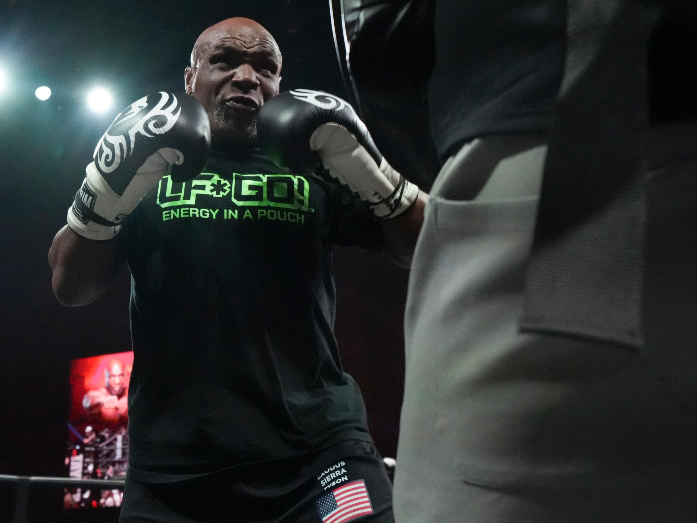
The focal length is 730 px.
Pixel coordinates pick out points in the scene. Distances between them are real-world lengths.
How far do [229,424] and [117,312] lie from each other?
4636 millimetres

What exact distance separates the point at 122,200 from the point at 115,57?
3.81 metres

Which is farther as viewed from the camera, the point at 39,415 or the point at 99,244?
the point at 39,415

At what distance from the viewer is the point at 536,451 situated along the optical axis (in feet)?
1.49

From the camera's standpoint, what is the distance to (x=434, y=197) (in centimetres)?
54

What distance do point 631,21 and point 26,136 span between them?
5757mm

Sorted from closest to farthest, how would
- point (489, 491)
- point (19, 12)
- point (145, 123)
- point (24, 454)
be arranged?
point (489, 491) → point (145, 123) → point (19, 12) → point (24, 454)

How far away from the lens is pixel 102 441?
5546 millimetres

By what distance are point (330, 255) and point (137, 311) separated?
458 mm

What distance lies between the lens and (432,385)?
0.52 metres

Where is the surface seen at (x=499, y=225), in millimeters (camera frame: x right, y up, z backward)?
(102, 24, -489)

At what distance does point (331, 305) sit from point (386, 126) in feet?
3.16

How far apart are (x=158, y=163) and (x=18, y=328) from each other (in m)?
4.67

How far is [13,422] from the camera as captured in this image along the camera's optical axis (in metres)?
5.51

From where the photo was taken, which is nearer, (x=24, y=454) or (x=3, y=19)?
(x=3, y=19)

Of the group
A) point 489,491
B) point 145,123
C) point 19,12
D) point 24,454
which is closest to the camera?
point 489,491

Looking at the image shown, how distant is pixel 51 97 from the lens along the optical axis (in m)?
5.41

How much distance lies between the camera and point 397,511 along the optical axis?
0.55 metres

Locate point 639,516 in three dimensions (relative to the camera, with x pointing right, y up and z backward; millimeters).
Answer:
(178, -156, -441)

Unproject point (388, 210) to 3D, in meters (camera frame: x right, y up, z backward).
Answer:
(0.09, 0.11, -1.62)

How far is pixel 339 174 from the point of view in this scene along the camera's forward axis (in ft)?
4.98

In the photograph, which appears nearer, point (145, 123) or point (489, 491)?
point (489, 491)

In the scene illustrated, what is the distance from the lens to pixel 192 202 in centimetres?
161
